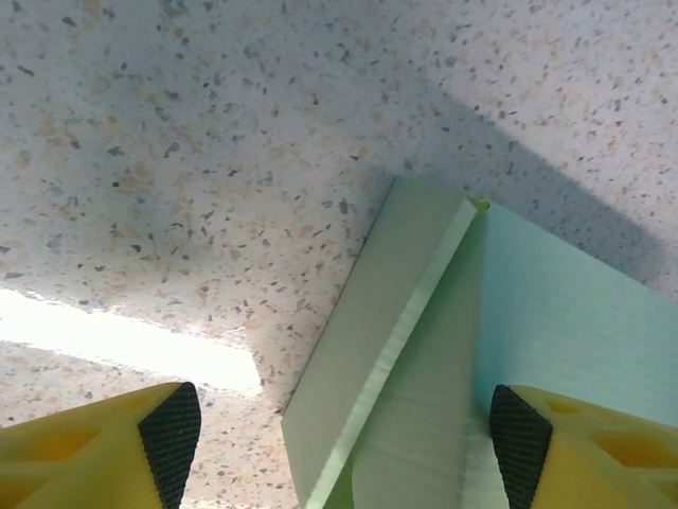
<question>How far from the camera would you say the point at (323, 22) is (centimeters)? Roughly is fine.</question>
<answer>11 cm.</answer>
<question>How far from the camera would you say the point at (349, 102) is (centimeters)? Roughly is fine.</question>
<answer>12 cm.</answer>
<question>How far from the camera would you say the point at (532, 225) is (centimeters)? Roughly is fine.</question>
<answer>11 cm.</answer>
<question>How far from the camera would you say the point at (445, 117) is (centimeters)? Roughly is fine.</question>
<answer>14 cm.</answer>
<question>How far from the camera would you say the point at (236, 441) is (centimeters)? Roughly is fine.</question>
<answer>15 cm.</answer>
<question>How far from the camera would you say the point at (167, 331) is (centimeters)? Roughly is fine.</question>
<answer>13 cm.</answer>
